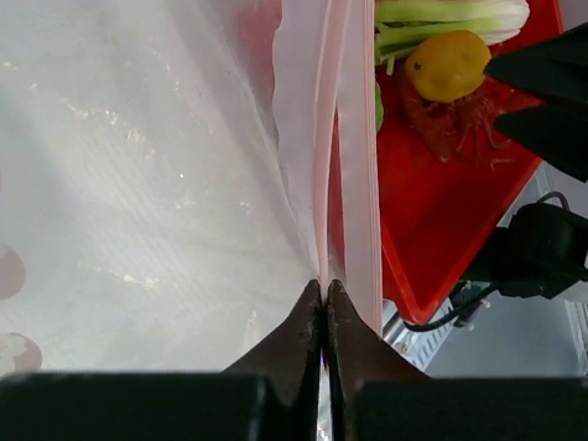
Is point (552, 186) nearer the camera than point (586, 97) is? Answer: no
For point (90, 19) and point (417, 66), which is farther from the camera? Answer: point (417, 66)
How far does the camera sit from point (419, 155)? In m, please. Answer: 0.510
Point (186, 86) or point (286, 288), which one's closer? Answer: point (186, 86)
